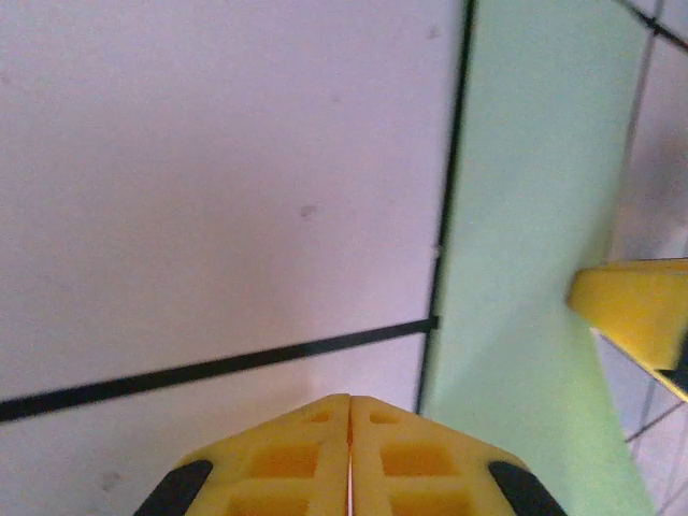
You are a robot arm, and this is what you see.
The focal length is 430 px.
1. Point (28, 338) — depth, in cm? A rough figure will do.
It's about 6cm away.
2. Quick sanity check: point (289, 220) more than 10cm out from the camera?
no
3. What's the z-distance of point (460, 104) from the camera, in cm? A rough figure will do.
I'd estimate 11cm.
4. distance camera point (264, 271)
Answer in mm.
85mm or so.
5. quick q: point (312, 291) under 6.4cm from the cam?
no
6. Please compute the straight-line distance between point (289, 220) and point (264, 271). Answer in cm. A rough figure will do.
roughly 1cm
